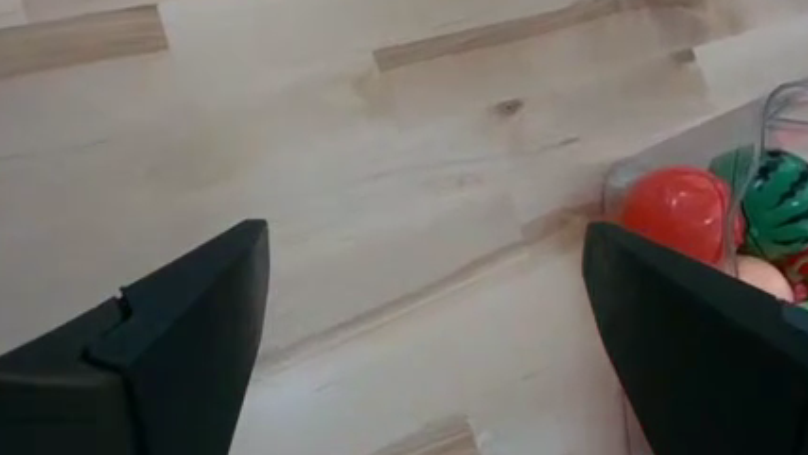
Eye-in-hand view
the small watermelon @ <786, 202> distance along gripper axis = 18.8 centimetres
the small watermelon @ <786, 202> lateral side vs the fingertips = Right
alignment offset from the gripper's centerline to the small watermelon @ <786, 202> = Right 20.3 centimetres, down 8.2 centimetres
